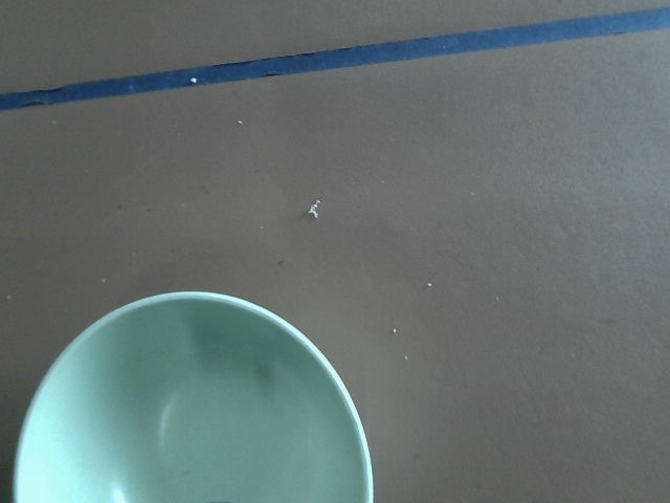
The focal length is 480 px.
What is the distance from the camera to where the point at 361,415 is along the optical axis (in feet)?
0.745

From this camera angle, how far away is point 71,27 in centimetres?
26.9

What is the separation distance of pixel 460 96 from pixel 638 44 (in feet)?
0.281

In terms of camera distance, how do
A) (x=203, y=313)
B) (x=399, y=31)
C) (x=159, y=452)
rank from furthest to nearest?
(x=399, y=31) → (x=159, y=452) → (x=203, y=313)

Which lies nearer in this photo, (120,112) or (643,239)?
(643,239)

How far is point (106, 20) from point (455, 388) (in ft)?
0.876

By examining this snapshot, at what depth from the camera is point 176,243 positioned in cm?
24.8

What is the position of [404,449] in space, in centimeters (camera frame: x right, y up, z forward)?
(3.1, -9.2, 22.3)

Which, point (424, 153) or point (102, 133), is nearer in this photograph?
point (424, 153)

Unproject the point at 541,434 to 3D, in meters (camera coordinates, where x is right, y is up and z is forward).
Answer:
(0.092, -0.082, 0.216)

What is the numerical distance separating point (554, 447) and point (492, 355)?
47 mm

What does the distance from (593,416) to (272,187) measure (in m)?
0.182

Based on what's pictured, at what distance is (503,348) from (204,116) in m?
0.187

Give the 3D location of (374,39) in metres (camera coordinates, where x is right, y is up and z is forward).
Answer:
(0.019, 0.106, 0.245)

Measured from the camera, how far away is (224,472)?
0.726 feet

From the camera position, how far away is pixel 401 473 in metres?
0.222

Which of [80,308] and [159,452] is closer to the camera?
[159,452]

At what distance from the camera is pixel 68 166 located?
26.0 cm

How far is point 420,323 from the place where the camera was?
0.228m

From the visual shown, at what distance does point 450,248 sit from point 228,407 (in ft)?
0.417

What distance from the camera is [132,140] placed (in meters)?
0.257

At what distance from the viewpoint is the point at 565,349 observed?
21.8cm

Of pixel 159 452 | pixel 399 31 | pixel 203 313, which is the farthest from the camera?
pixel 399 31
